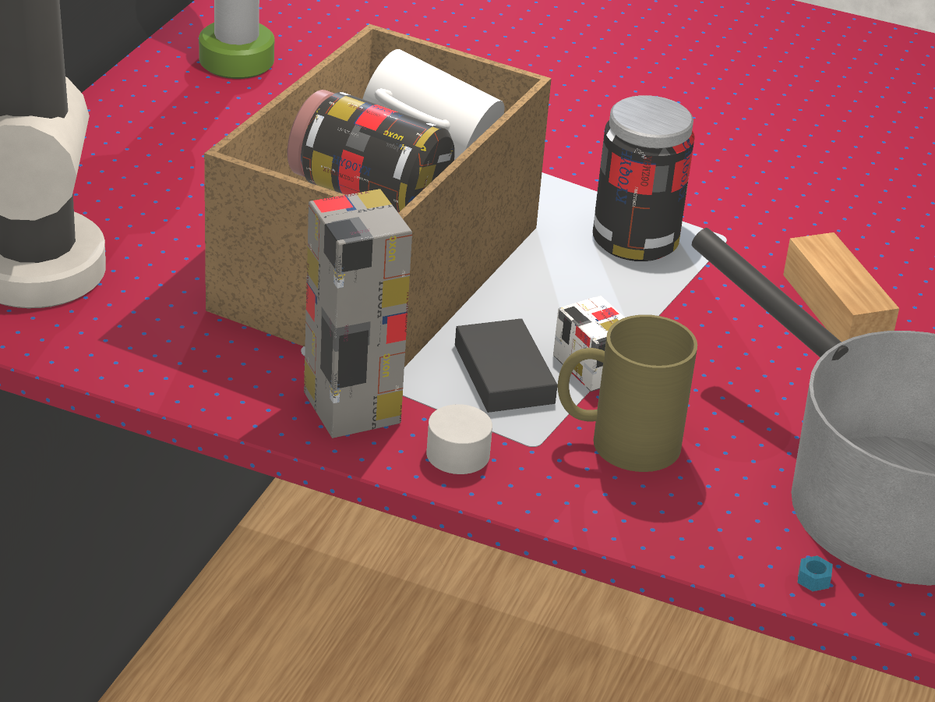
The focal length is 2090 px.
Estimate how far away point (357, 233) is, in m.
1.71
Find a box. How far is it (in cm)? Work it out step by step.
Location: (505, 365)
Endpoints: (472, 381), (538, 349)
Size in pixels = √((538 − 472)² + (381 − 349)²) = 73 px
True size ≈ 7.0 cm
Distance from the camera = focal length × true size / size in pixels = 2090 × 7.0 / 73 = 200.4 cm
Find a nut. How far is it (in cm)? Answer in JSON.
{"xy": [817, 569], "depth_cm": 170.9}
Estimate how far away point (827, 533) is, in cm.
172.8
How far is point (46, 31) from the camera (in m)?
1.82
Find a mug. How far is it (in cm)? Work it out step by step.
Location: (638, 391)
Endpoints: (611, 463), (635, 315)
Size in pixels = √((635 − 611)² + (463 − 315)²) = 150 px
True size ≈ 12.9 cm
Distance from the camera = focal length × true size / size in pixels = 2090 × 12.9 / 150 = 179.7 cm
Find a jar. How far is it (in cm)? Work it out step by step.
Location: (366, 147)
Endpoints: (292, 125), (437, 176)
Size in pixels = √((437 − 292)² + (176 − 125)²) = 154 px
True size ≈ 14.0 cm
Distance from the camera = focal length × true size / size in pixels = 2090 × 14.0 / 154 = 190.0 cm
